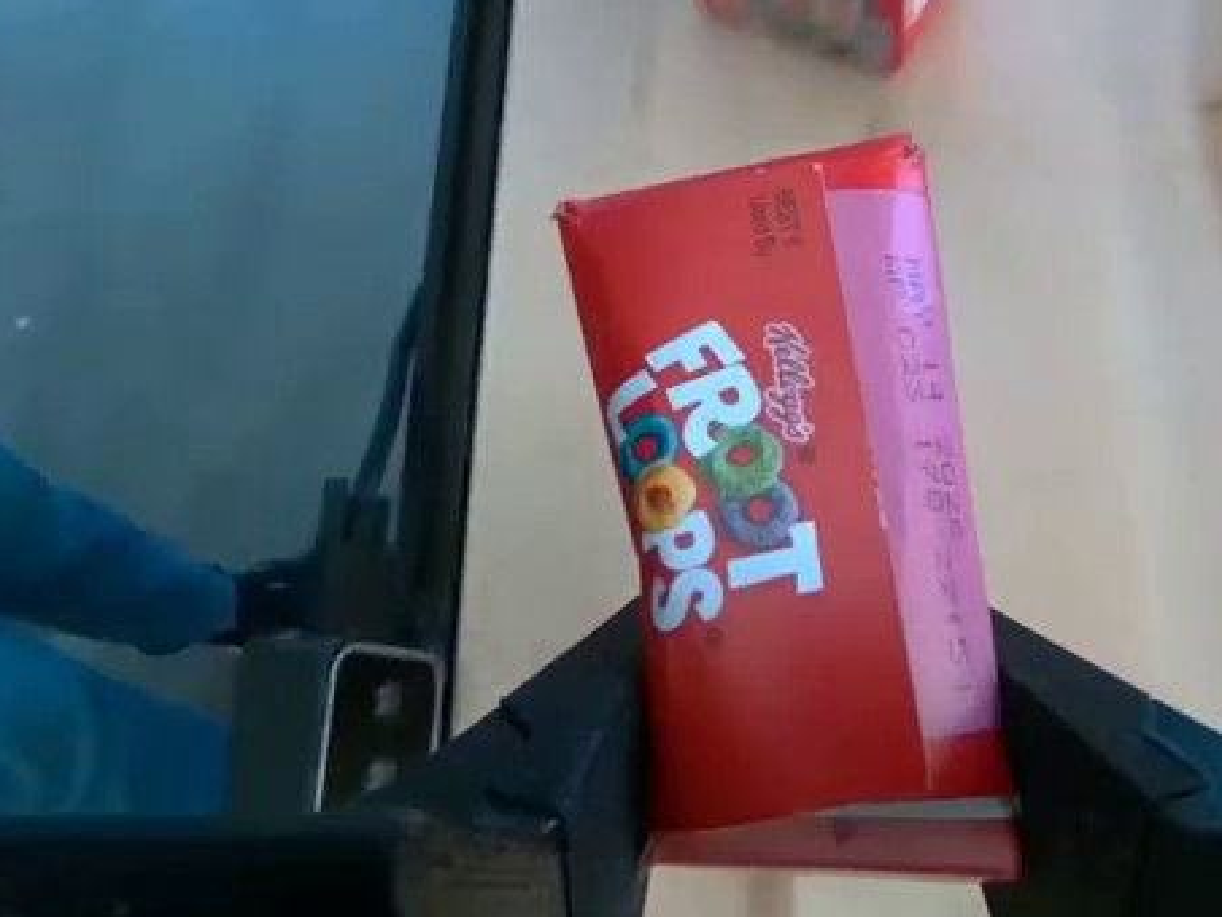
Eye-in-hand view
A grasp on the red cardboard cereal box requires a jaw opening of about 32 mm.
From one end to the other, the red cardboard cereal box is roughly 70 mm.
